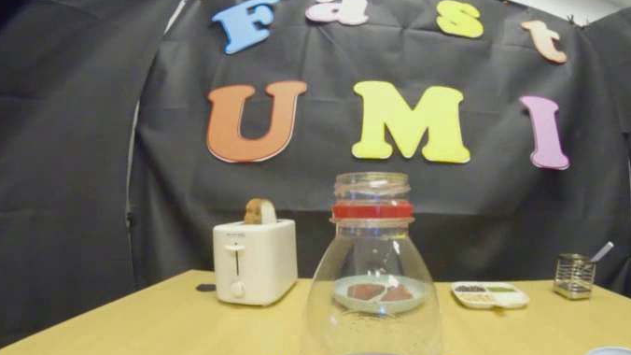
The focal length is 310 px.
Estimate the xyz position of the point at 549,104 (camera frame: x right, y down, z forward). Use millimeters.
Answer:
(788, -367, 832)

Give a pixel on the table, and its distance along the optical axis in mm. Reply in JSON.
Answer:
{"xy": [144, 350], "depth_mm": 300}

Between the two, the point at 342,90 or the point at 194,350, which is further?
the point at 342,90

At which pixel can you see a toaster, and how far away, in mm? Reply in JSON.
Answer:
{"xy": [254, 260], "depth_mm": 509}

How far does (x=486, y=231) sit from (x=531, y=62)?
80.1cm

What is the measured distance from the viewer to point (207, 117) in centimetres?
94.6

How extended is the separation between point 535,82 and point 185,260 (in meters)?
1.37

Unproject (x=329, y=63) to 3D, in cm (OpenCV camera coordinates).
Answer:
(3.3, -43.8, 95.6)

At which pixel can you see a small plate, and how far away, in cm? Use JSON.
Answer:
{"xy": [380, 292], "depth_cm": 9.9}

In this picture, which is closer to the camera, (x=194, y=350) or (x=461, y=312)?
(x=194, y=350)

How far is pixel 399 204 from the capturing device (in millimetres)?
113

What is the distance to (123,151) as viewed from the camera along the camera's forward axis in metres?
0.85

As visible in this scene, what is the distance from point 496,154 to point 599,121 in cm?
57.3

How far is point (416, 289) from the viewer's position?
101mm

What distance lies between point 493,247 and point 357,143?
0.52 metres

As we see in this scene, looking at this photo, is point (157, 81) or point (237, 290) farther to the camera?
point (157, 81)

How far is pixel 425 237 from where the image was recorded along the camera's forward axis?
0.77m

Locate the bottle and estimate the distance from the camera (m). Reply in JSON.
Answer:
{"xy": [370, 342], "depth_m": 0.092}

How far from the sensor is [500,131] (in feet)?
2.72

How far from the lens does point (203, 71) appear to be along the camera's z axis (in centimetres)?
99.8

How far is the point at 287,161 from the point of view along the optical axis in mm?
870
